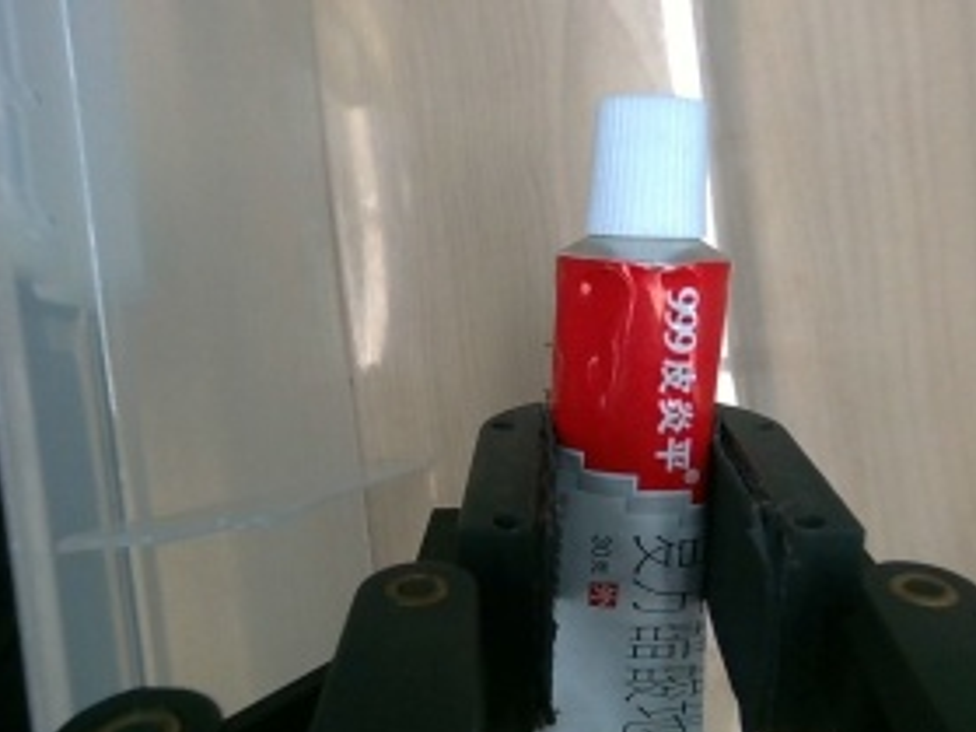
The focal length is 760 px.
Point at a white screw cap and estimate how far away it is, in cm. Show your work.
Pixel: (648, 166)
Edges: (646, 235), (652, 95)
Size in the image = √((652 - 646)² + (235 - 95)²) = 140 px
Real size ≈ 1.7 cm
Depth = focal length · real size / size in the image = 760 · 1.7 / 140 = 9.2 cm
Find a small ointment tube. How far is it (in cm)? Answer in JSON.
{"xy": [638, 376], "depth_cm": 9.2}
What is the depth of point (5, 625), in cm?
17.7
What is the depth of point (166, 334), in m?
0.177
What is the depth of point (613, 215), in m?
0.095
